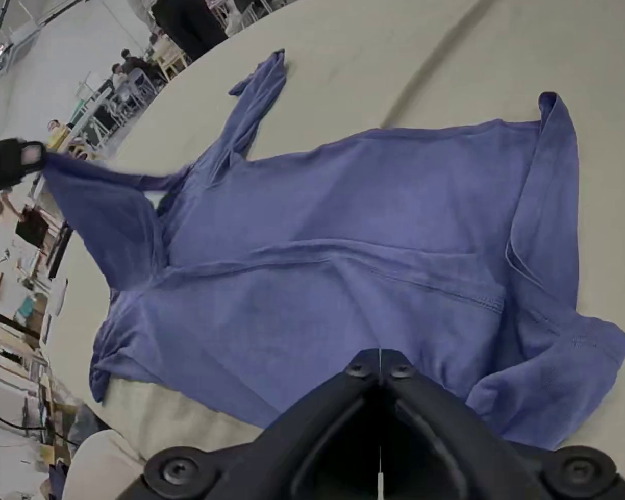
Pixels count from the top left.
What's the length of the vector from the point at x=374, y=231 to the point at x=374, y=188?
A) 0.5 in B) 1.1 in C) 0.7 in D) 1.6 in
D
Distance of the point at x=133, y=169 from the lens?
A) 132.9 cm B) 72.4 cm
B
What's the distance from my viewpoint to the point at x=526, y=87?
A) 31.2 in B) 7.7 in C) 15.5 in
B
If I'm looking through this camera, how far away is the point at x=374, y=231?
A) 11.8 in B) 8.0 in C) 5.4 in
B
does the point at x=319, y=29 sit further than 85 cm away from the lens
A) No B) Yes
A
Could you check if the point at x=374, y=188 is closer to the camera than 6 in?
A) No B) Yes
A
